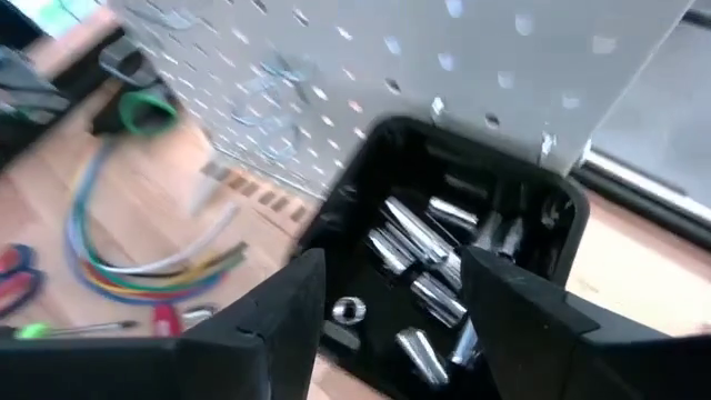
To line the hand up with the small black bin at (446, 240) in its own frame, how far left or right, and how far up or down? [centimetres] Shift 3.2cm to the right and 2.8cm down.
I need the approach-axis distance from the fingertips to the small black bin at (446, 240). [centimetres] 6.8cm more.
